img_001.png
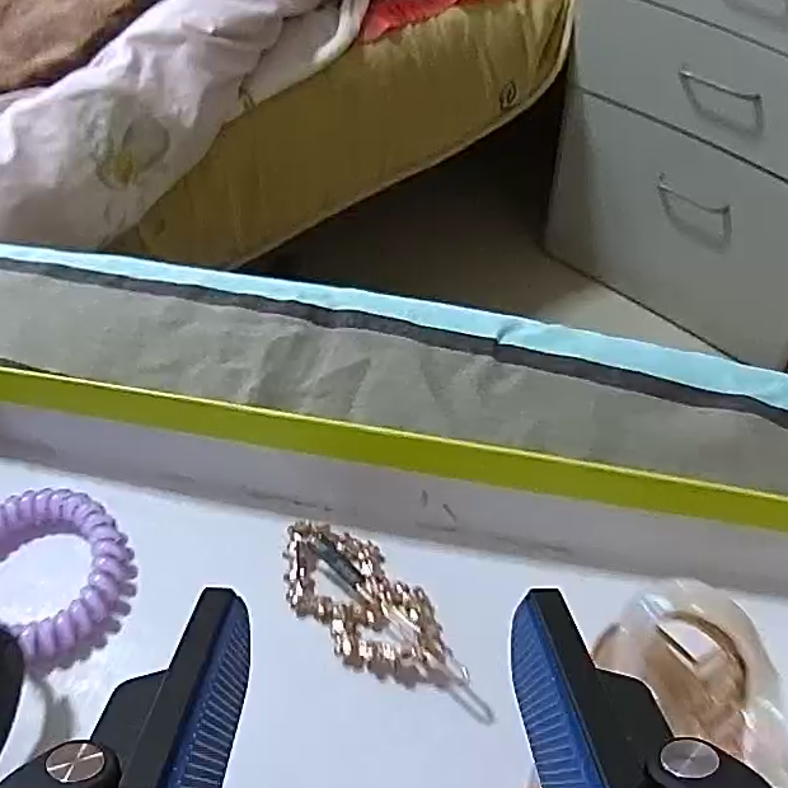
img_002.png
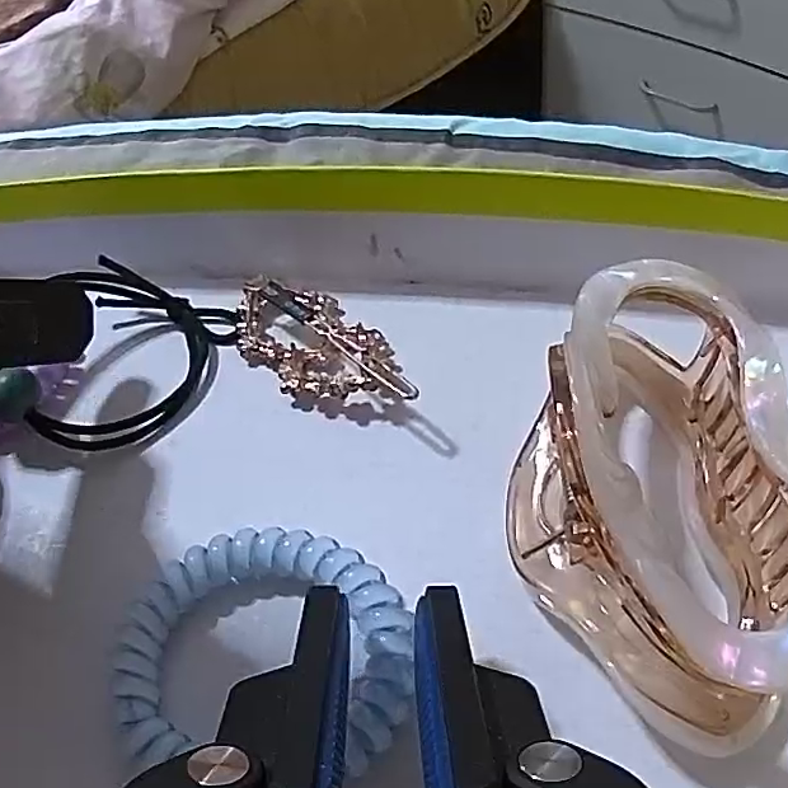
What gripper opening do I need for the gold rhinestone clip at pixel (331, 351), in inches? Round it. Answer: 1
